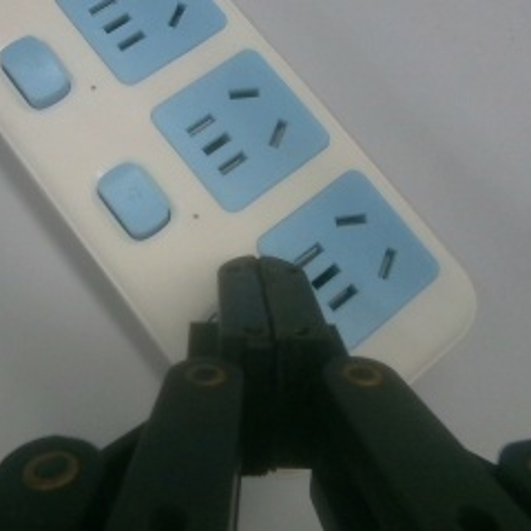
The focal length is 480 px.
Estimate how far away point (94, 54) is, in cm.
12.3
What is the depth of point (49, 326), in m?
0.137
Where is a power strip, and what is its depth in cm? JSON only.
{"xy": [195, 164], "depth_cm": 11.8}
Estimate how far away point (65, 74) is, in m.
0.120
